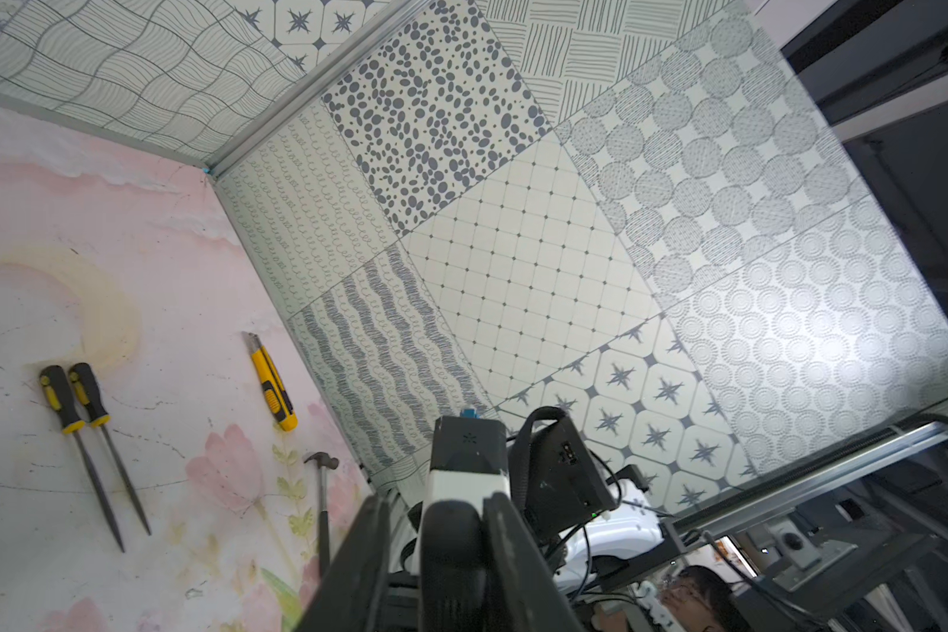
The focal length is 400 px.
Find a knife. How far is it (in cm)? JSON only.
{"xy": [273, 389], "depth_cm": 62.9}
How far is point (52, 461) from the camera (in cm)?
35.8
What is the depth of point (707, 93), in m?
0.638
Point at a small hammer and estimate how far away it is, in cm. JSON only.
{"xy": [324, 500], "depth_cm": 61.4}
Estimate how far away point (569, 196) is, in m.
0.701
